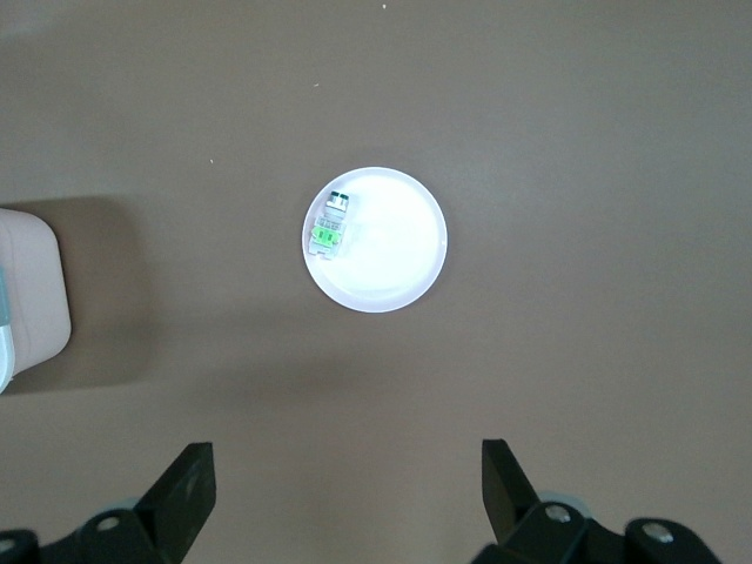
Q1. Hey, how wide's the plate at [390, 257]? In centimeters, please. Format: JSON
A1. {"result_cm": 18.4}

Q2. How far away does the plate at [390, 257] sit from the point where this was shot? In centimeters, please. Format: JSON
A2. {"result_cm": 59.0}

